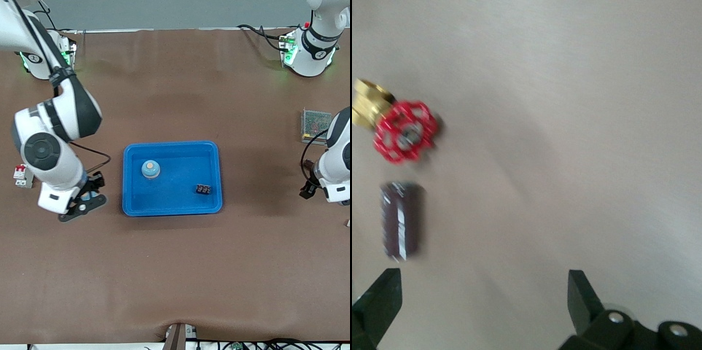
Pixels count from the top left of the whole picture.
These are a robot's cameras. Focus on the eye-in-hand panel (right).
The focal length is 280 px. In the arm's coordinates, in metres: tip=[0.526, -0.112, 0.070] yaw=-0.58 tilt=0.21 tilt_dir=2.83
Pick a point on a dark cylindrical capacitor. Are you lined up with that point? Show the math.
Dark cylindrical capacitor: pixel (401, 221)
Where the gripper would land: (508, 238)
Gap right in the picture ≈ -0.087 m
Gap up in the picture ≈ 0.017 m
Picture right, in the arm's axes = (cos(yaw), sin(yaw)) = (cos(-0.58), sin(-0.58)) = (0.836, -0.548)
Picture up, in the arm's axes = (-sin(yaw), cos(yaw)) = (0.548, 0.836)
Move = gap right × picture right + gap up × picture up = -0.087 × (0.836, -0.548) + 0.017 × (0.548, 0.836) = (-0.063, 0.062) m
New position = tip + move = (0.526, -0.112) + (-0.063, 0.062) = (0.463, -0.050) m
Length of the move = √((-0.063)² + 0.062²) = 0.088 m
Lined up (within 0.02 m)? 0.088 ≥ 0.02, so no
